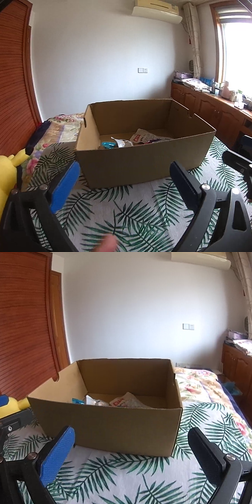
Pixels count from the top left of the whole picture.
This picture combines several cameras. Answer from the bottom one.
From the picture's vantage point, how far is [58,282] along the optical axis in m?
1.621

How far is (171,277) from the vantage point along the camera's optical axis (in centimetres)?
145.9

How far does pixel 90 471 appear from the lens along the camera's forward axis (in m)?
0.202

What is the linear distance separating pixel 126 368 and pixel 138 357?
1.691 metres

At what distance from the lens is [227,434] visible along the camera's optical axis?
0.235 metres

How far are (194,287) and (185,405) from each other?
1.899m

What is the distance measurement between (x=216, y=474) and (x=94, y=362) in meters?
0.415

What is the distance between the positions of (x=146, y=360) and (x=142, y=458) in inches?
10.12

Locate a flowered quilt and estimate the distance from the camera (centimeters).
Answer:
(197, 383), 101.2 centimeters

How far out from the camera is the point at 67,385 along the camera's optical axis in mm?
374

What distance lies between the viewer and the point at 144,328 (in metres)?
1.864

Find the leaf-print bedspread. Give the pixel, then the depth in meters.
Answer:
[134,484], 0.176 meters

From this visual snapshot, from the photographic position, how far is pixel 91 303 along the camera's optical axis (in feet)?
6.037

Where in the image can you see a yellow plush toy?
(12, 405)

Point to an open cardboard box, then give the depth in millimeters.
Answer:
(113, 424), 202 millimeters

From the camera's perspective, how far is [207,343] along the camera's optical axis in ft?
5.653

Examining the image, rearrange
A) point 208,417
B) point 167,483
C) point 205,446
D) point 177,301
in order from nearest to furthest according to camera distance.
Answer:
point 205,446, point 167,483, point 208,417, point 177,301

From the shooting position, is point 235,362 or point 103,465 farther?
point 235,362

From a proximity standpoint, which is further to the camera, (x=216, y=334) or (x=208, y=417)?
(x=216, y=334)

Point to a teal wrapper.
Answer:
(78, 400)

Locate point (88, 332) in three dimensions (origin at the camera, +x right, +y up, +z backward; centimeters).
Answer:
(-59.8, 72.9, -204.9)

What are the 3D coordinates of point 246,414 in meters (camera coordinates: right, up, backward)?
(1.326, -0.375, -1.029)
